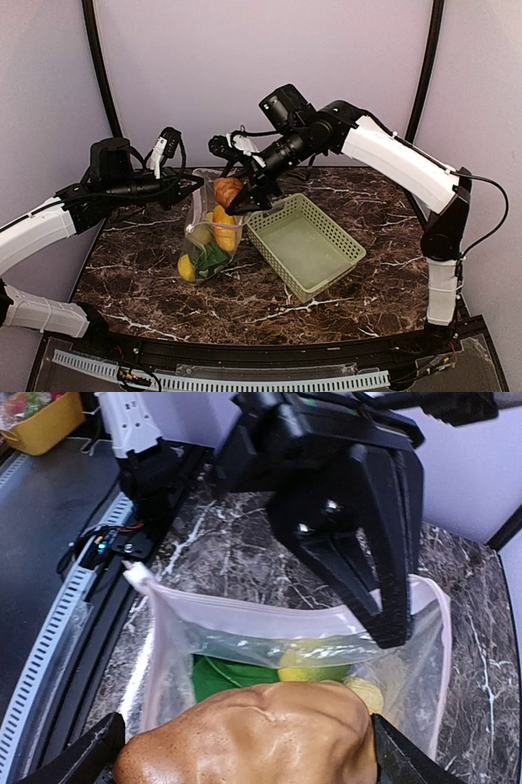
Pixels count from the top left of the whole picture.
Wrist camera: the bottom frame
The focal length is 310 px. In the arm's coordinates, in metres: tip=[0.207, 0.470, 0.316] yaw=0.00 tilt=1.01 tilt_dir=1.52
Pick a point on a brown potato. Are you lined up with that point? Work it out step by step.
Brown potato: at (251, 740)
Where the gripper would land if it went straight down: (243, 734)
Offset right in the image: about 0.000 m
Offset up in the image: about -0.003 m
Image right, in the arm's axes = (cos(yaw), sin(yaw)) = (cos(0.00), sin(0.00)) = (1.000, 0.000)
Image up, in the arm's axes = (-sin(yaw), cos(yaw)) = (0.000, 1.000)
Move = offset right * image right + offset up * image up = 0.000 * (1.000, 0.000) + (-0.003) * (0.000, 1.000) = (0.000, -0.003) m
New position = tip + move = (0.207, 0.470) + (0.000, -0.003) = (0.207, 0.467) m
Length of the move = sqrt(0.000^2 + (-0.003)^2) = 0.003 m
Lined up (within 0.02 m)? 0.003 < 0.02, so yes
